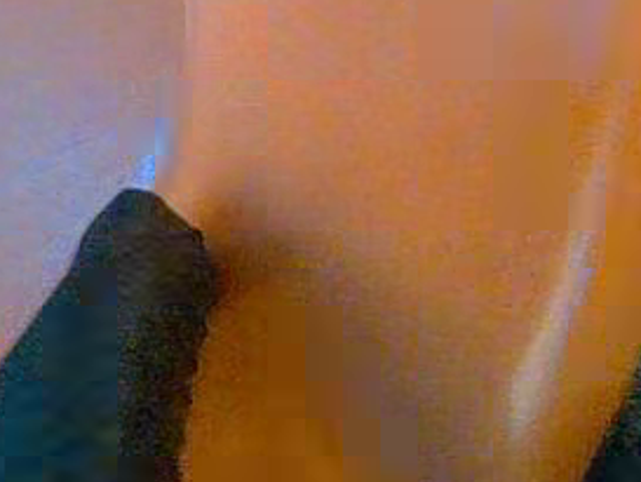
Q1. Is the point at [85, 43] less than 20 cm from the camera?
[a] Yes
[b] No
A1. [a] Yes

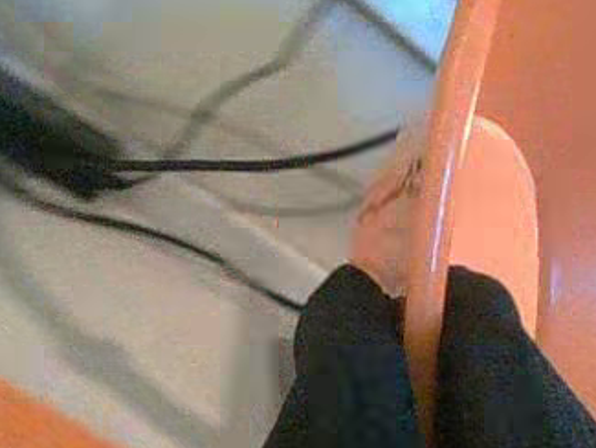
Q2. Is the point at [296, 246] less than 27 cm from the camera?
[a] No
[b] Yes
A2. [a] No

